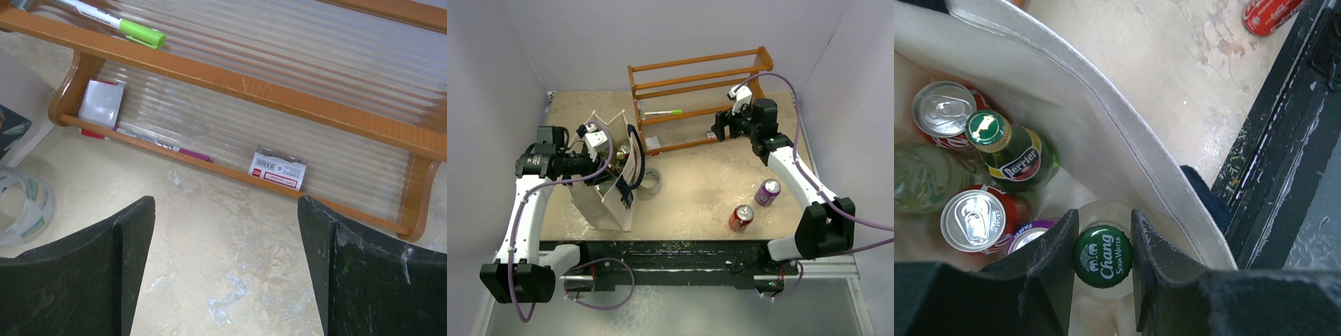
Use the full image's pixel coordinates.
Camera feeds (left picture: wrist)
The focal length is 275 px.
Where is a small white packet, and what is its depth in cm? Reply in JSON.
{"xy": [101, 105], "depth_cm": 38.6}
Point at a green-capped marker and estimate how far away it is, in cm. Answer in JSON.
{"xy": [132, 28], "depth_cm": 24.0}
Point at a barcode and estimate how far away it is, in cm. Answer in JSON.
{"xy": [263, 163], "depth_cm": 35.6}
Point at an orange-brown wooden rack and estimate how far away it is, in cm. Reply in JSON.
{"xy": [279, 91], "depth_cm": 23.0}
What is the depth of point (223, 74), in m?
0.234
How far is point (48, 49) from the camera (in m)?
0.431
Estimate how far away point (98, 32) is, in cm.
24.8
